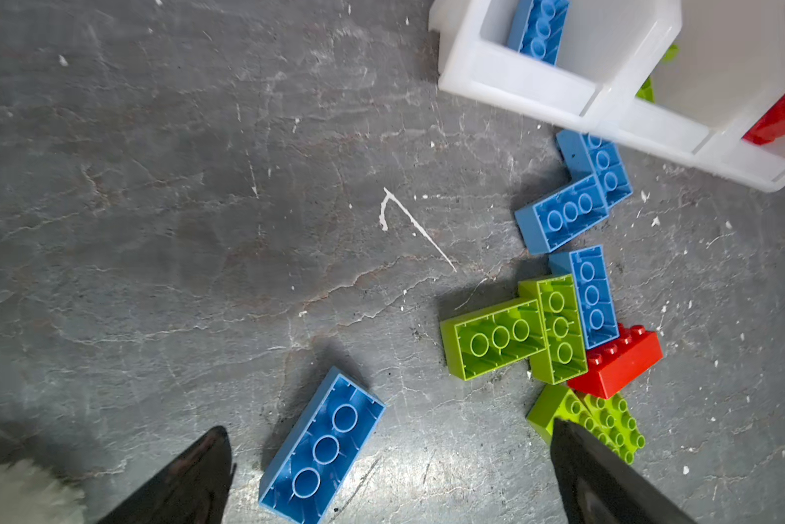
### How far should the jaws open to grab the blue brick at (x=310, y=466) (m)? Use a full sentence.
The blue brick at (x=310, y=466) has a width of 0.035m.

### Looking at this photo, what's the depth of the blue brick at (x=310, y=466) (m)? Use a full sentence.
In camera coordinates, the blue brick at (x=310, y=466) has a depth of 0.164m.

